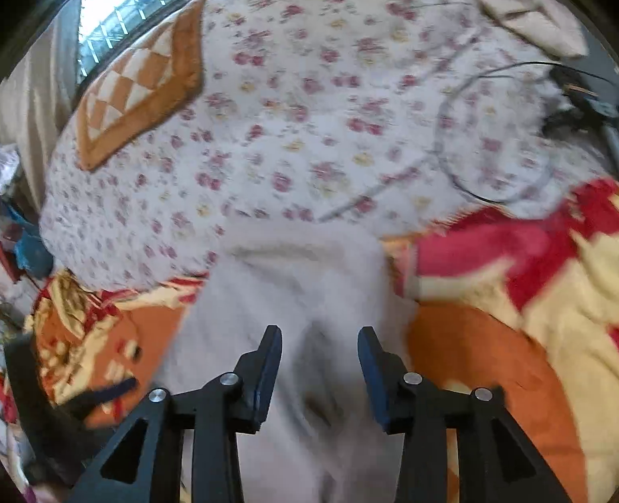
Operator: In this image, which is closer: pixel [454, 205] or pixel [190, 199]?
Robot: Pixel [454, 205]
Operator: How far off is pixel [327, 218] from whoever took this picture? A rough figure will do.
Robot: 34 cm
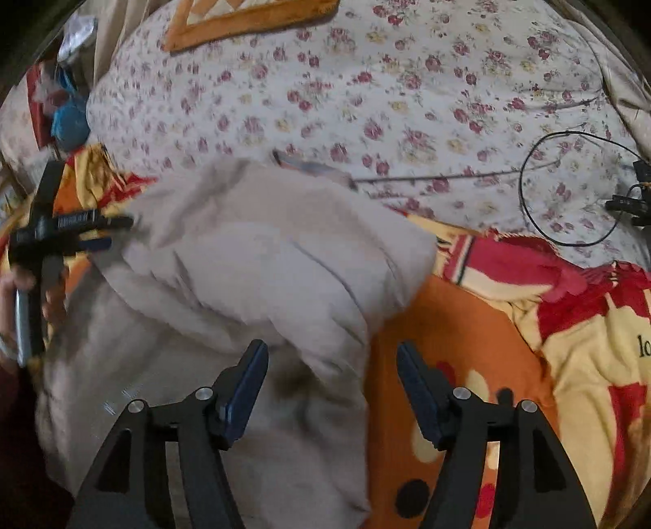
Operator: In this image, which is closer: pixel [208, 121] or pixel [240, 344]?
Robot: Pixel [240, 344]
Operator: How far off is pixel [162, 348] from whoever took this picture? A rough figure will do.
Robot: 18 cm
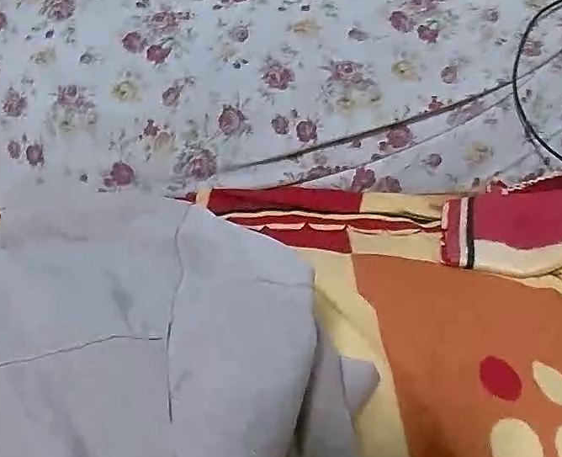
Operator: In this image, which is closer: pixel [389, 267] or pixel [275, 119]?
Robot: Pixel [389, 267]
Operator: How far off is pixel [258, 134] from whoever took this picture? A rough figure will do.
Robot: 46 cm
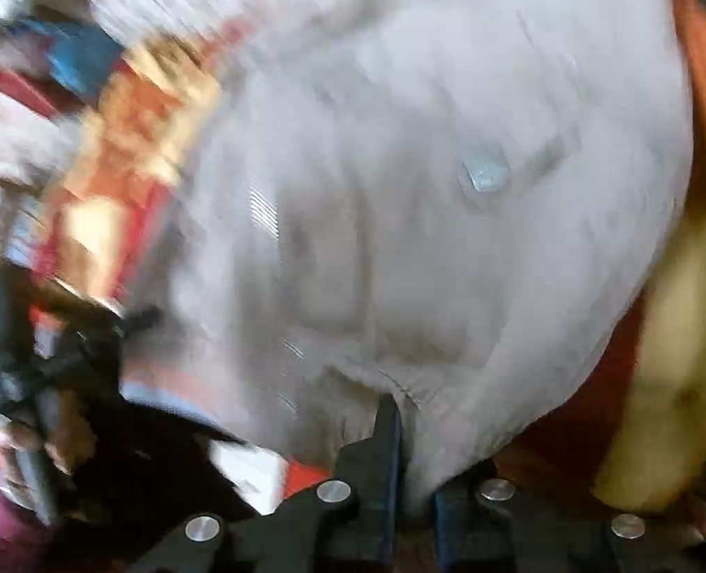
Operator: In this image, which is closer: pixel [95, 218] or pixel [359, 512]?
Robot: Pixel [359, 512]
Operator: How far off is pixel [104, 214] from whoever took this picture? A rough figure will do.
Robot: 61 cm
